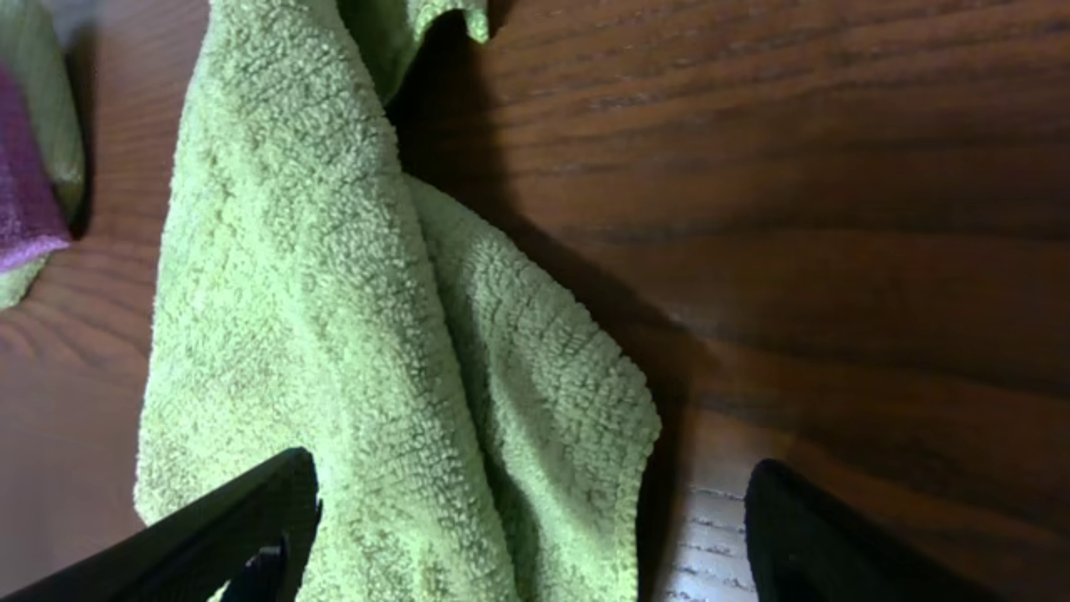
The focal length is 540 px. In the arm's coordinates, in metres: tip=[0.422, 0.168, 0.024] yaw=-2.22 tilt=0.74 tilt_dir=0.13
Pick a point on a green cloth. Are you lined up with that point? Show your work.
Green cloth: at (370, 340)
Going straight down, the gripper lands at: (583, 473)
Error right in the image ≈ -0.046 m
Error up in the image ≈ 0.027 m
Image right, in the arm's axes = (cos(yaw), sin(yaw)) = (cos(-2.22), sin(-2.22)) = (-0.605, -0.797)
Image up, in the arm's axes = (-sin(yaw), cos(yaw)) = (0.797, -0.605)
Move = error right × image right + error up × image up = -0.046 × (-0.605, -0.797) + 0.027 × (0.797, -0.605) = (0.049, 0.020) m
Target = tip + move = (0.422, 0.168) + (0.049, 0.020) = (0.471, 0.188) m
Distance to move = √(0.049² + 0.020²) = 0.053 m
Lined up (within 0.02 m)? 0.053 ≥ 0.02, so no
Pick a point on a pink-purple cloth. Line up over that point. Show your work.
Pink-purple cloth: at (35, 234)
Going straight down, the gripper lands at: (583, 473)
Error right in the image ≈ -0.312 m
Error up in the image ≈ 0.080 m
Image right, in the arm's axes = (cos(yaw), sin(yaw)) = (cos(-2.22), sin(-2.22)) = (-0.605, -0.797)
Image up, in the arm's axes = (-sin(yaw), cos(yaw)) = (0.797, -0.605)
Move = error right × image right + error up × image up = -0.312 × (-0.605, -0.797) + 0.080 × (0.797, -0.605) = (0.253, 0.200) m
Target = tip + move = (0.422, 0.168) + (0.253, 0.200) = (0.675, 0.368) m
Distance to move = √(0.253² + 0.200²) = 0.323 m
Lined up already (within 0.02 m)? 0.323 ≥ 0.02, so no
